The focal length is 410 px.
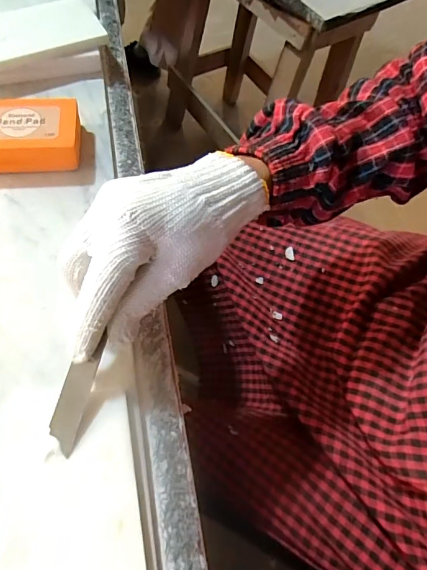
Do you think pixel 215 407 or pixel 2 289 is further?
pixel 215 407

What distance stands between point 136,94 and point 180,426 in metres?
1.525

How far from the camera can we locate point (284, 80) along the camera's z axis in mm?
982

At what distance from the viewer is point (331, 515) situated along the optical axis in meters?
0.370

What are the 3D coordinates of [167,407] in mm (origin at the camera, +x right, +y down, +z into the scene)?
(-32, 81, 279)

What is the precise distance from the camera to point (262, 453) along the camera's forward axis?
1.353ft

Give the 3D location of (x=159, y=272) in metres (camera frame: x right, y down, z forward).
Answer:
(-0.033, -0.008, 0.238)

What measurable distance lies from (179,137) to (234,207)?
1.296m

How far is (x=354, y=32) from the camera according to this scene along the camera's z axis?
88.9 centimetres

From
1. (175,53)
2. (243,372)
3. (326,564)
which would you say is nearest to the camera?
(326,564)

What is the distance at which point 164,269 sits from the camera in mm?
237

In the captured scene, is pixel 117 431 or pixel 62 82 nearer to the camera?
pixel 117 431

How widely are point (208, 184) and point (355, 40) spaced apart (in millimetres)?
898

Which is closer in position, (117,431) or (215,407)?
(117,431)

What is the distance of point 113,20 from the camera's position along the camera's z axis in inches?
18.17

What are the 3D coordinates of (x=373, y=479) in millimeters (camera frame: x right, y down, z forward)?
(124, 153, 364)

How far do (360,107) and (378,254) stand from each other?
0.628 ft

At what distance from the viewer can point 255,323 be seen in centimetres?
45.6

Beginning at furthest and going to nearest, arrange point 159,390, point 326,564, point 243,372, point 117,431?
point 243,372
point 326,564
point 159,390
point 117,431

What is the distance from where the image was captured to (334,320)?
18.00 inches

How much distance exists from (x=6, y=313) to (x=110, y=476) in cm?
13.0

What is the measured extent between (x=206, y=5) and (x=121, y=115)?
893mm

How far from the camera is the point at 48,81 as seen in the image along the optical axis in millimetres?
385
